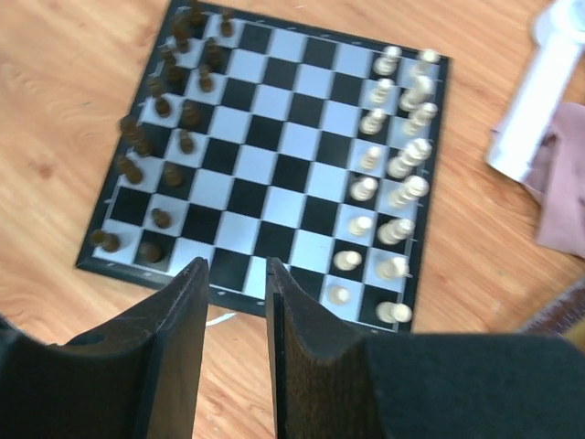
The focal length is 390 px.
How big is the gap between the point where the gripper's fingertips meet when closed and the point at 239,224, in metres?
0.187

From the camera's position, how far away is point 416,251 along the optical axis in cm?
34.6

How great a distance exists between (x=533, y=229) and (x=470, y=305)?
0.096 meters

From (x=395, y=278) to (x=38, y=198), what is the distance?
32.1 cm

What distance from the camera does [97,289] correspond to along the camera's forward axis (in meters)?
0.321

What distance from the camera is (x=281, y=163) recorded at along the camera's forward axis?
1.145 ft

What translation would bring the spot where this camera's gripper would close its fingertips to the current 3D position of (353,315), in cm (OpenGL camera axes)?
(7.0, -6.0, -17.9)

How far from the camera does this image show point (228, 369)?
32.0 centimetres

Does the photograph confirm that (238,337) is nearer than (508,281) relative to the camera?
Yes

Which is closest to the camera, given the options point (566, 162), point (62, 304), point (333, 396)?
point (333, 396)

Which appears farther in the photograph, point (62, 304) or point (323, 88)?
point (323, 88)

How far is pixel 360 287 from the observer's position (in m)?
0.333

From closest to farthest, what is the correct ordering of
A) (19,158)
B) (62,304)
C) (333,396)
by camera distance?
1. (333,396)
2. (62,304)
3. (19,158)

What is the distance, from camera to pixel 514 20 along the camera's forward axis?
0.433 meters

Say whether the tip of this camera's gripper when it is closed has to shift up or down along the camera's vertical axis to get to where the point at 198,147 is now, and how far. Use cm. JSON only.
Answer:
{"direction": "up", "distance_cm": 8.2}

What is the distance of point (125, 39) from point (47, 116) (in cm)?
10.9

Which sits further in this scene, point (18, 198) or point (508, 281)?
point (508, 281)

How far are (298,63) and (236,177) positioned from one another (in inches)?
5.07

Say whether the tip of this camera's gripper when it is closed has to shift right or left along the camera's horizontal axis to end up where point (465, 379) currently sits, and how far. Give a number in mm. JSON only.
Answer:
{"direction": "right", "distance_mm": 35}

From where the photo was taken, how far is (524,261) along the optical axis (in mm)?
373

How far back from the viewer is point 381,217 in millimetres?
348

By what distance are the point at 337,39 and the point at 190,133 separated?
0.562ft

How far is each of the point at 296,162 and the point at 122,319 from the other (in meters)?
0.278

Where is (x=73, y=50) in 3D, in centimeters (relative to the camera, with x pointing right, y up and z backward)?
(-21.8, 16.8, -36.9)

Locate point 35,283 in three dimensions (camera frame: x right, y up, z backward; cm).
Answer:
(-22.1, -5.6, -31.6)

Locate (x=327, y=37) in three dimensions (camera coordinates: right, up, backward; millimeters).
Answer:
(33, 176, -385)

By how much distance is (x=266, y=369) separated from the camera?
12.76 inches
